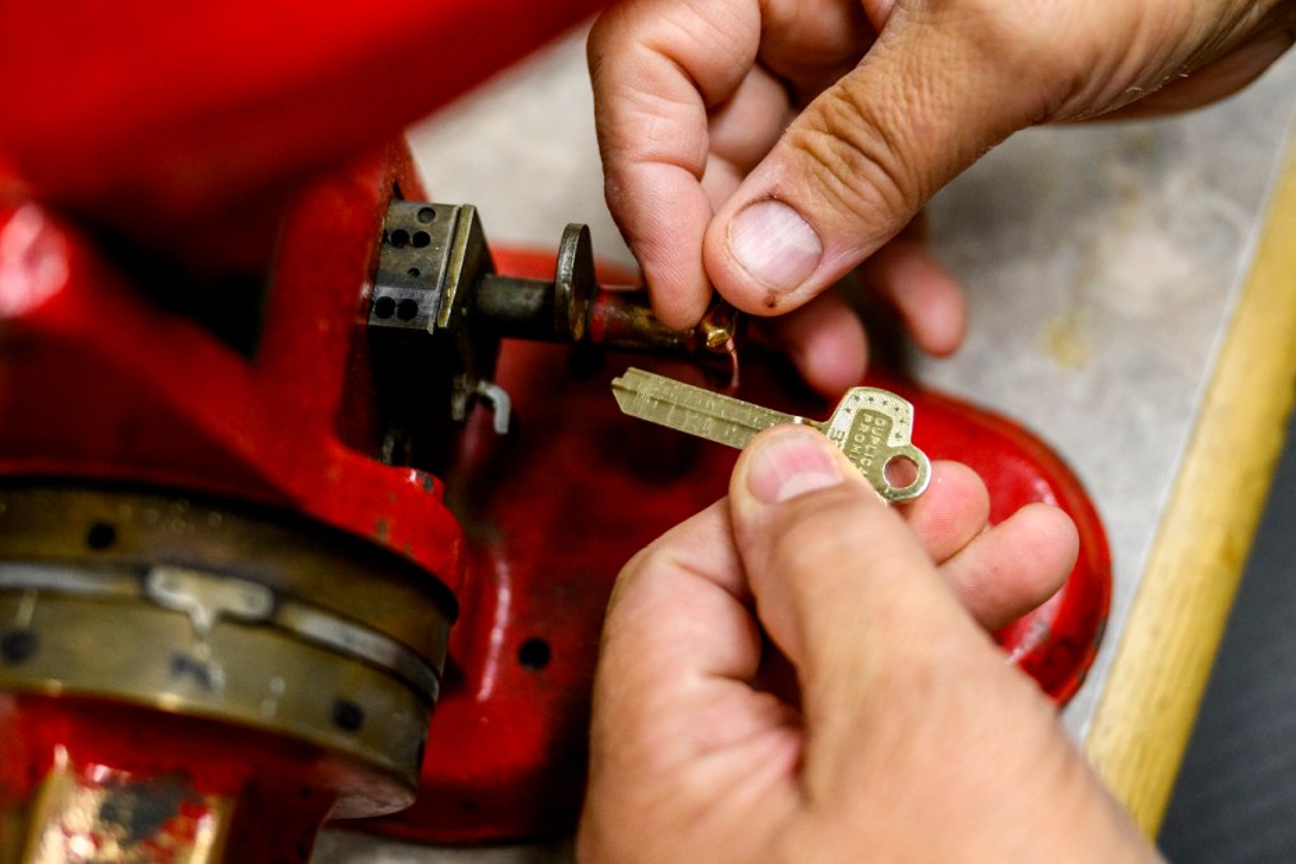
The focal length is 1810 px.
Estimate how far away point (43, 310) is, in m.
0.231
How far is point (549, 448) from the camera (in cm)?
33.7
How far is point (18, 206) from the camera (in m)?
0.232
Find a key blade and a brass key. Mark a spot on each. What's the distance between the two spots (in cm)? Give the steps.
Key blade: pixel (693, 408), depth: about 30.0 cm
Brass key: pixel (739, 422), depth: about 29.8 cm
Gap across the image: about 0.8 cm
Depth gap = 30.0 - 29.8 = 0.2 cm
Straight-line distance = sqrt(gap across the image^2 + depth gap^2) = sqrt(0.8^2 + 0.2^2) = 0.8 cm
